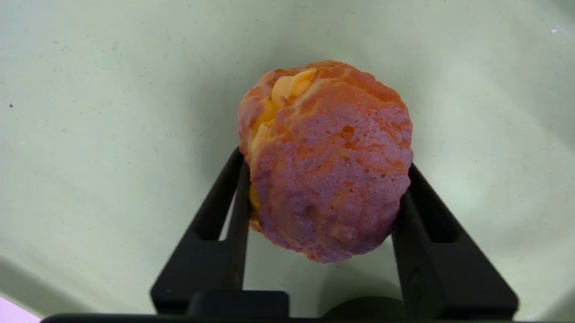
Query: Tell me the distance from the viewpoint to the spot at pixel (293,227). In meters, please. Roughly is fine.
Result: Approx. 0.10 m.
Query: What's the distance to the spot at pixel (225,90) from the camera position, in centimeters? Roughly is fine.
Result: Approx. 14 cm.
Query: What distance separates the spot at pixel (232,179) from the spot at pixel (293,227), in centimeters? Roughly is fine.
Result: Approx. 3 cm.
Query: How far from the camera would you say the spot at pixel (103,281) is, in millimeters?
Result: Approx. 160 mm.
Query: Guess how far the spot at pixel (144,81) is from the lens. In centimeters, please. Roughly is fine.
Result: Approx. 14 cm.
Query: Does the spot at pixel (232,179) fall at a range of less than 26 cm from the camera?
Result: Yes.
